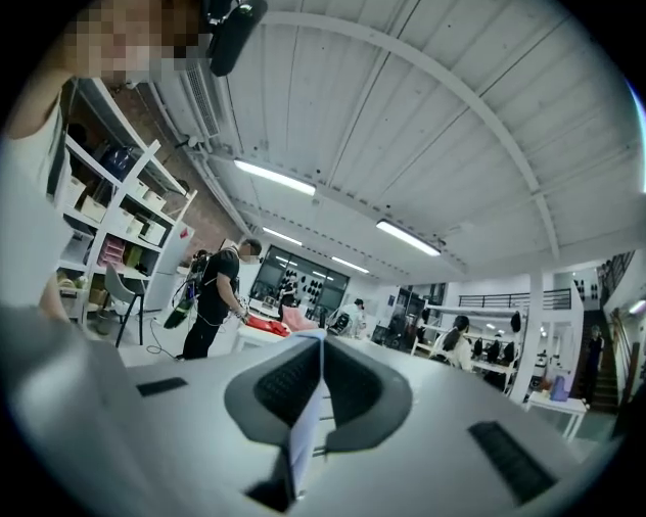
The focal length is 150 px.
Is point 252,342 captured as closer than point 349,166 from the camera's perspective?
Yes

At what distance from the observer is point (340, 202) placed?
2.261m

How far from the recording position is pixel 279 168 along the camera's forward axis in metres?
2.211

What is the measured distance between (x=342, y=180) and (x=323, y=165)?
0.348m

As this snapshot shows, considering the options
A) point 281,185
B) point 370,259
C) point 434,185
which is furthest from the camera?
point 370,259

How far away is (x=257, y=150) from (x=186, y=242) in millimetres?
1896

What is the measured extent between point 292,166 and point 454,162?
2.074 metres

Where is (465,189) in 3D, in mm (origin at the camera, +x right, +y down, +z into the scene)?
(1635, -807, 1297)

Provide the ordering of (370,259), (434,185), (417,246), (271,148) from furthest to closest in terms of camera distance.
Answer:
(370,259), (417,246), (271,148), (434,185)

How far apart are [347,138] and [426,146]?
2.701 ft

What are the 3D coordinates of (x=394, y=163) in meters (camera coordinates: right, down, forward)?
(0.796, -1.075, 1.492)

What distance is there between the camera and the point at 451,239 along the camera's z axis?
2193 millimetres

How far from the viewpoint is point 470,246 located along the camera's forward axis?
82.21 inches

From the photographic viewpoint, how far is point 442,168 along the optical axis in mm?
1246

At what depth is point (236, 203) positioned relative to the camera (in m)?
3.893

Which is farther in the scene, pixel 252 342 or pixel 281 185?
pixel 281 185

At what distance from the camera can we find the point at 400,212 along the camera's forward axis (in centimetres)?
219.4

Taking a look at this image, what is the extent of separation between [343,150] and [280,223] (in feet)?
9.442

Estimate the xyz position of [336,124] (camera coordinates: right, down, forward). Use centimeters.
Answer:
(13.2, -139.5, 130.2)

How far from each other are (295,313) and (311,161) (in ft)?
10.370

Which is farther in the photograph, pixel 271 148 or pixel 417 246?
pixel 417 246

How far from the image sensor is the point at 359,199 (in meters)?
2.321

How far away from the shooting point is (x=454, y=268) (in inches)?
101.80
